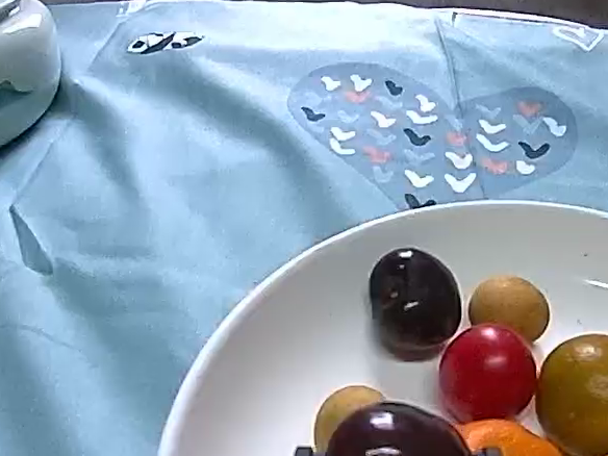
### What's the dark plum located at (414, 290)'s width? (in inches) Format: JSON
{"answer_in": 1.2}

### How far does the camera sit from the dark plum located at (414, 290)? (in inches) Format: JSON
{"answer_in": 8.3}

